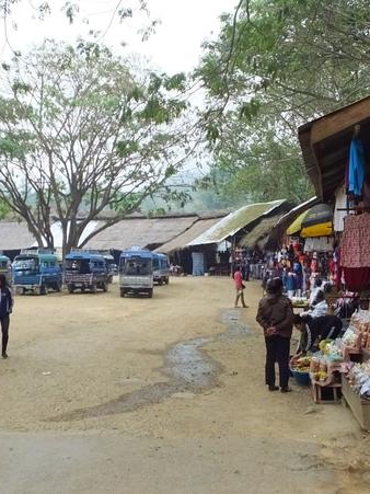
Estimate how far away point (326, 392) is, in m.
6.945
